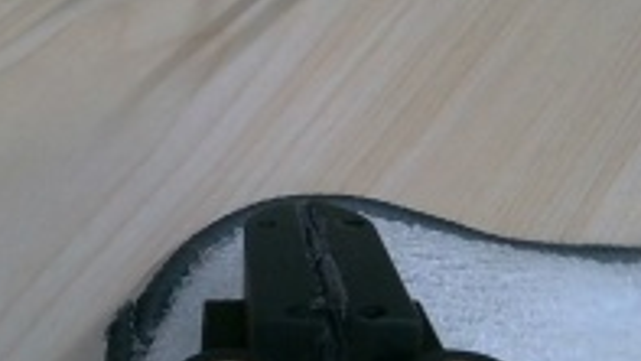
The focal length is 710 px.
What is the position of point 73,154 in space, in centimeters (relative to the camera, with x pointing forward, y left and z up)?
(13.7, 5.0, 0.5)

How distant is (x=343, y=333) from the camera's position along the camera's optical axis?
0.079 m

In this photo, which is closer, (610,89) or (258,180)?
(258,180)

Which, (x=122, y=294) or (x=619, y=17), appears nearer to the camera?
(x=122, y=294)

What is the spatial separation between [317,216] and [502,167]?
66 millimetres

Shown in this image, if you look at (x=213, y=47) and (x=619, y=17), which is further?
(x=619, y=17)

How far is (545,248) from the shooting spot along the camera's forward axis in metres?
0.145

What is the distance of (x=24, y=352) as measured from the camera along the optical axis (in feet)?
0.382

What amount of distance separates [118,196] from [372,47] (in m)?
0.070

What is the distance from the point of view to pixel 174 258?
0.128 meters

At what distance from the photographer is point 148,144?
0.142 meters

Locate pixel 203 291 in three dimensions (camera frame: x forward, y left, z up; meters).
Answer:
(0.112, 0.019, -0.018)

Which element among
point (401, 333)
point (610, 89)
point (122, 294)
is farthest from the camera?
point (610, 89)

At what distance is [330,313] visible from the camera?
0.082 metres

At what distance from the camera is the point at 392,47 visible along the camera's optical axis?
0.170 meters

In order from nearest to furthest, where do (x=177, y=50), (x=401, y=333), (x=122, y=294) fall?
1. (x=401, y=333)
2. (x=122, y=294)
3. (x=177, y=50)

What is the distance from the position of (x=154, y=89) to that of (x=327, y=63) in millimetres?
40

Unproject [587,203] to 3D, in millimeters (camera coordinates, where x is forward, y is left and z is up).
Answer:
(161, -57, -5)

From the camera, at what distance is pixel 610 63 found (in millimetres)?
184

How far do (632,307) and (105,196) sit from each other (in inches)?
4.02

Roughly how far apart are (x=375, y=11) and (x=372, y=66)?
17 mm

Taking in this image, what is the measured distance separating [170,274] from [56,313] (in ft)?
0.071

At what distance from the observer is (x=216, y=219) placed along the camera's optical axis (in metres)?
0.138
